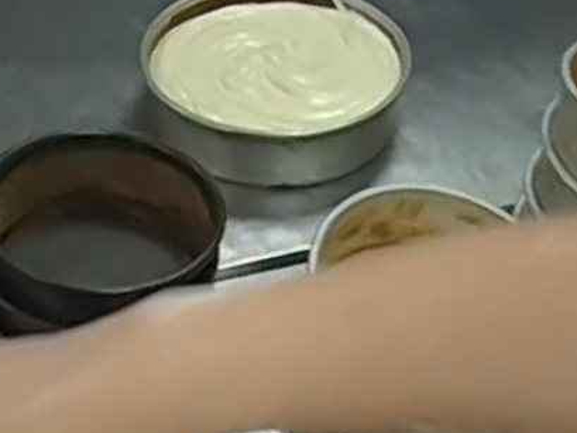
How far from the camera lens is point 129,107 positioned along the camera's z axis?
3.400 ft

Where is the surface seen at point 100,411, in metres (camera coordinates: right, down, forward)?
(-0.055, 0.057, 0.299)

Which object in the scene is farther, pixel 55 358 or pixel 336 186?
pixel 336 186

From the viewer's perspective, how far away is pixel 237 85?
3.261 ft

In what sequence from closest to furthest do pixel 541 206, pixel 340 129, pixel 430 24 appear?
pixel 541 206, pixel 340 129, pixel 430 24

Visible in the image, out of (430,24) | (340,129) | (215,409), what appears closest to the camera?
(215,409)

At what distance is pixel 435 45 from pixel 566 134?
0.416m

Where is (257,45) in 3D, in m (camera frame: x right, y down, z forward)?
(-0.032, -0.175, 1.040)

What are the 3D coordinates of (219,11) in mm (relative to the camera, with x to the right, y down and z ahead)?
(-73, -217, 1070)

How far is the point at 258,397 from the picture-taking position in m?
0.300

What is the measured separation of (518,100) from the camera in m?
1.085

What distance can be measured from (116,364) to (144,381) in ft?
0.035

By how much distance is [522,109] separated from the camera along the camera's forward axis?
1076mm

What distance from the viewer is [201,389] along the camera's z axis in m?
0.298

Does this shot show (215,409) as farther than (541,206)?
No

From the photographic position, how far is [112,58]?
112.2 cm

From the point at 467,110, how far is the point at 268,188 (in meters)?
0.251

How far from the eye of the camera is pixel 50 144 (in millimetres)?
725

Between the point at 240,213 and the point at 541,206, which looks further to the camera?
the point at 240,213

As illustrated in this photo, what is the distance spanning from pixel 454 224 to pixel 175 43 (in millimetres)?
373

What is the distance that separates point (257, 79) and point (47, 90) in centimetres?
25.0

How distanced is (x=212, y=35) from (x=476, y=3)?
35.3 cm

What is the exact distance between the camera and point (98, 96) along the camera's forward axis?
1065 mm
